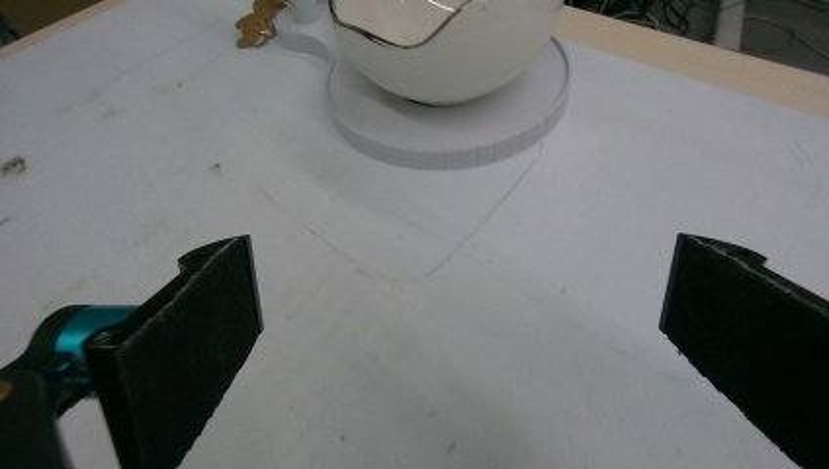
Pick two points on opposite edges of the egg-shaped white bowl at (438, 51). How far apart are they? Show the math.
Real span ≈ 10.9 cm
Edge pixels: (345, 52), (538, 52)
Span in pixels = 538 − 345 = 193 px
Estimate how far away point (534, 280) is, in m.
0.207
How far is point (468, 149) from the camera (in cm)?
24.6
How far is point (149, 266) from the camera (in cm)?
23.5
